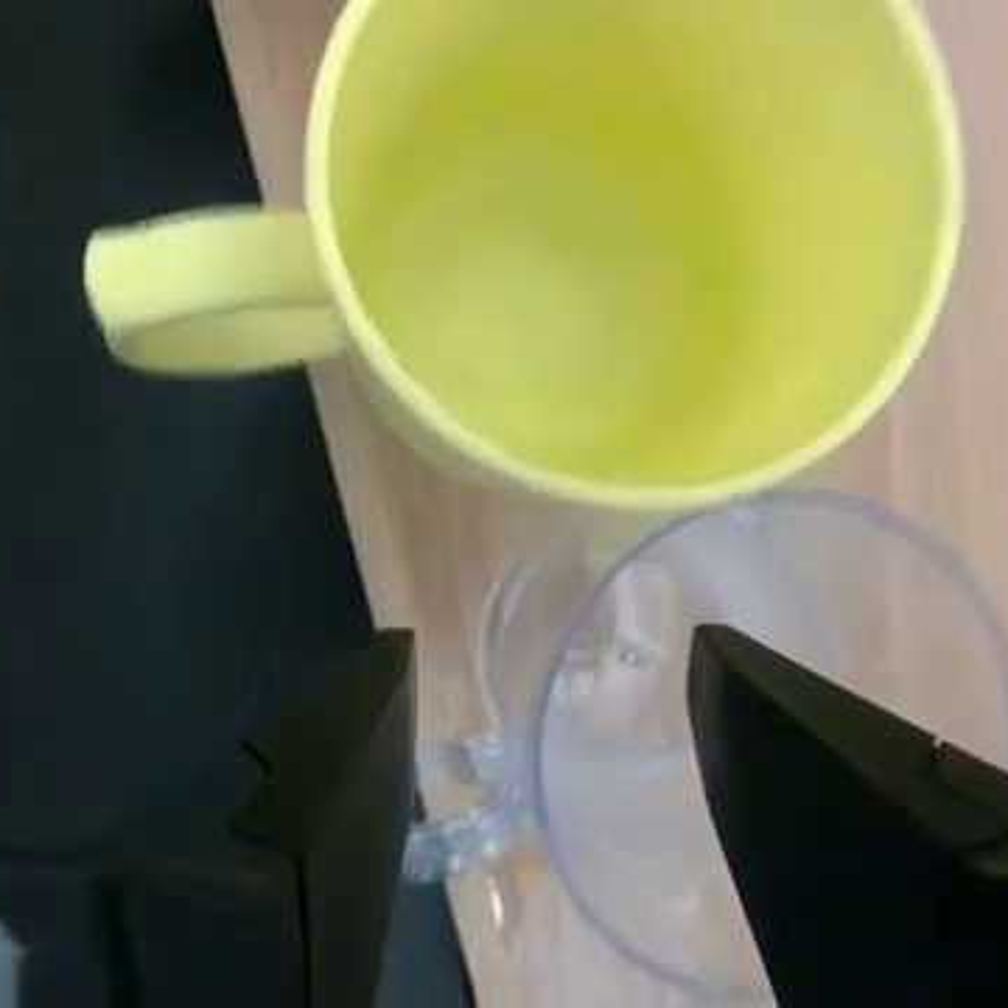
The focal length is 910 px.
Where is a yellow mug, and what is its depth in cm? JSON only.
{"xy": [642, 208], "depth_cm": 18.8}
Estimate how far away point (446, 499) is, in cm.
20.4
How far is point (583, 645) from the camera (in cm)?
21.0
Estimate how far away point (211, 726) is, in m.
0.238
